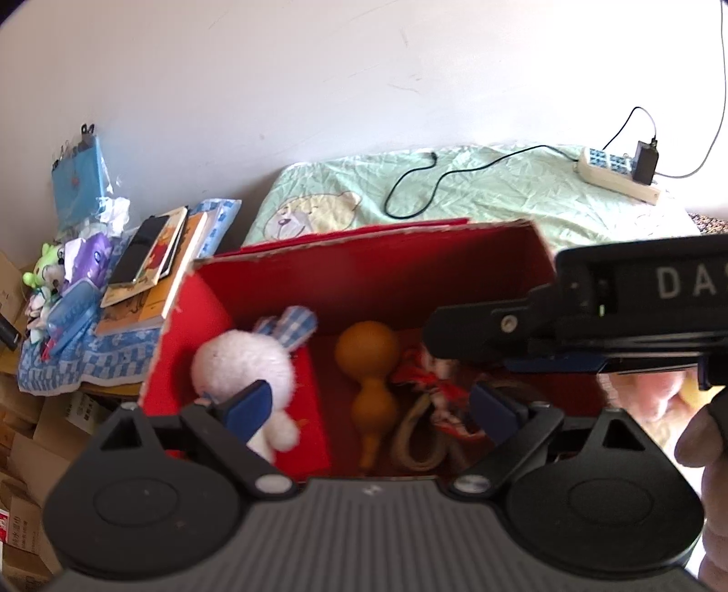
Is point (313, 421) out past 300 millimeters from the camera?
No
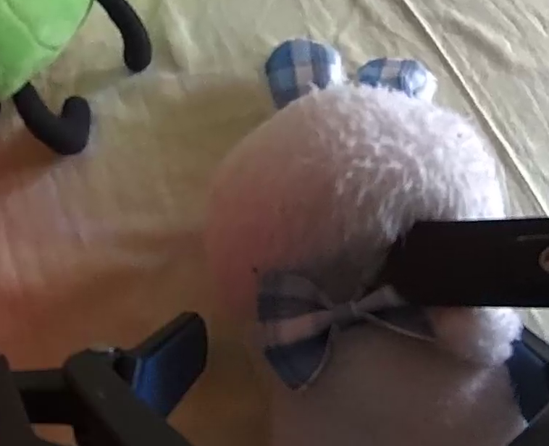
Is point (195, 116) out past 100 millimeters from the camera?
Yes
